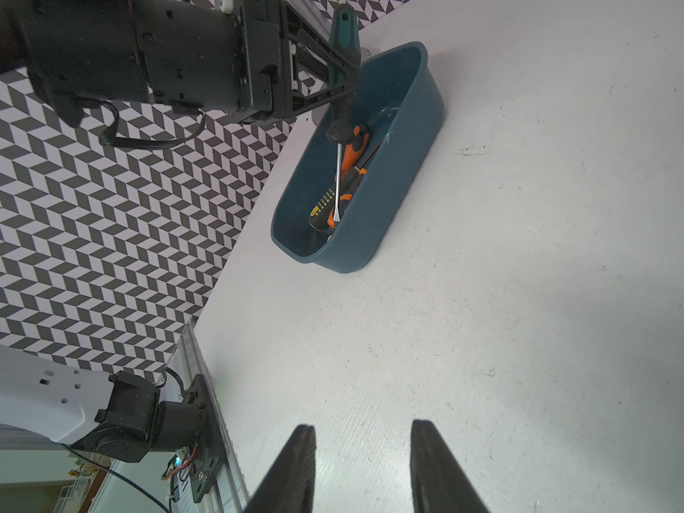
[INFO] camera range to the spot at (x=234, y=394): 39.2 centimetres
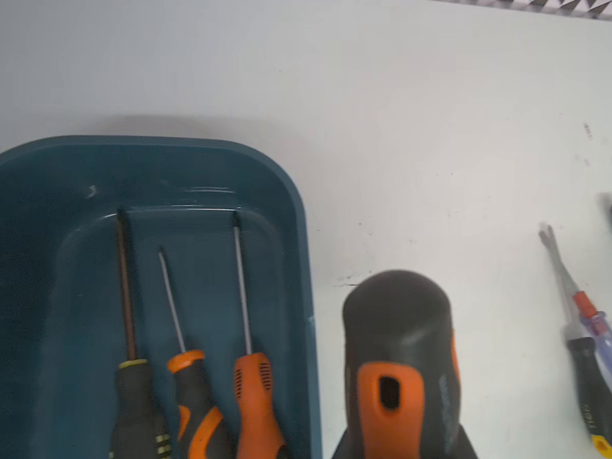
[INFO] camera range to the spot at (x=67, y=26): 33.9 centimetres
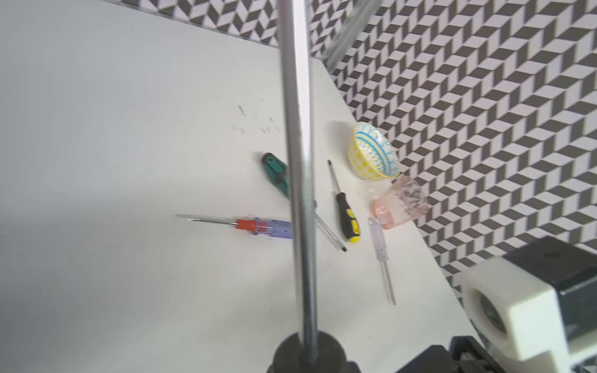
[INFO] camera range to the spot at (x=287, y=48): 4.9 centimetres
